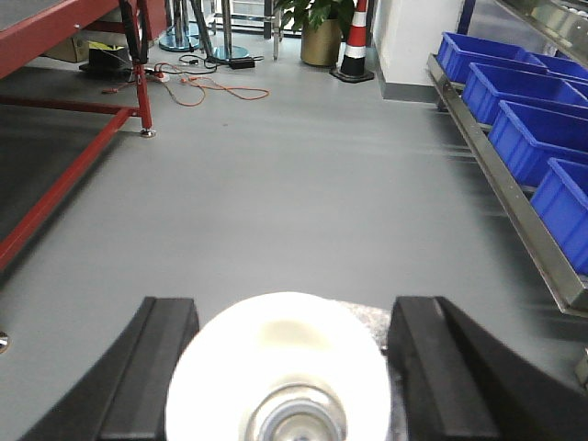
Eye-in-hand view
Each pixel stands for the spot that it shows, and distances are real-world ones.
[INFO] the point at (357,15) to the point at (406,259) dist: 1.84 meters
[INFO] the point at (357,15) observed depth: 2.91 meters
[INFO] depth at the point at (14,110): 2.48 meters
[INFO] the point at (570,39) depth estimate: 1.36 meters
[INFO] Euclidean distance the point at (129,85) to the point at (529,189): 2.29 meters
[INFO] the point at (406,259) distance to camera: 1.73 meters
